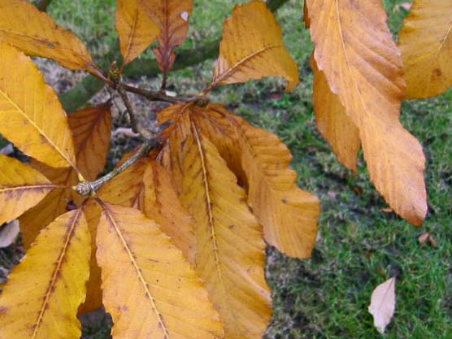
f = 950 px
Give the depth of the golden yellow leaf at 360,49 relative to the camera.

19.5 inches.

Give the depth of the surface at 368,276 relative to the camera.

44.3 inches.

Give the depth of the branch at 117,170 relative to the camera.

23.6 inches.

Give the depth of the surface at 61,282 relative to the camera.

21.9 inches.

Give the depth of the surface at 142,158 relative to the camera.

24.9 inches.

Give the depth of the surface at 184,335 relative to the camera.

21.4 inches.

